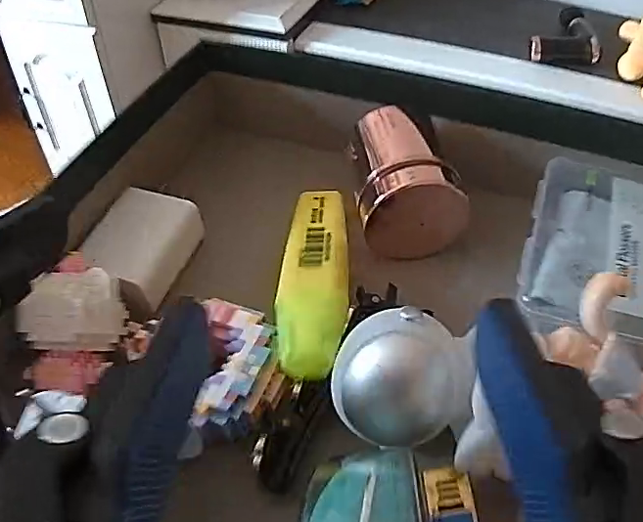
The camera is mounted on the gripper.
Operator: Estimate the camera's range to pixel (65, 189). Answer in metres. No need to be exact.
Robot: About 0.23 m
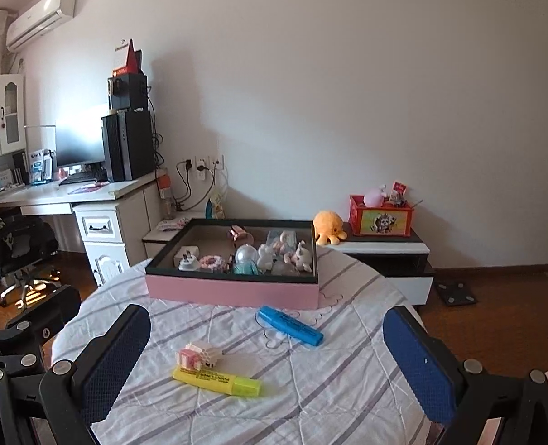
Operator: Estimate the camera's range to pixel (388, 239). Answer in metres. No need to be exact.
Robot: About 1.37 m
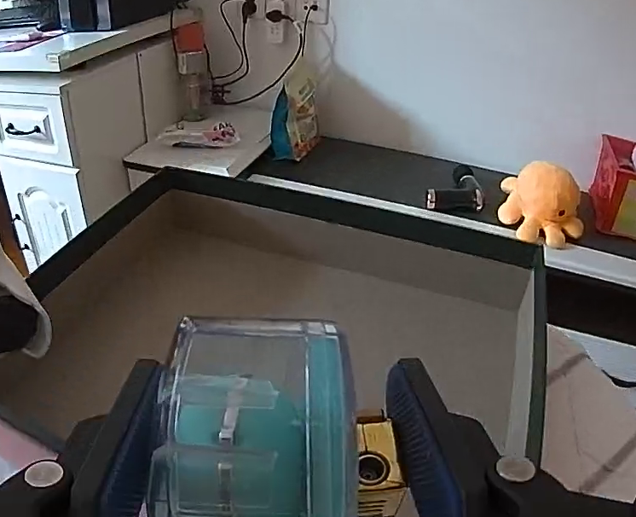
Operator: Estimate the camera's range to pixel (301, 435). Answer in metres. No need to be exact.
Robot: About 0.09 m
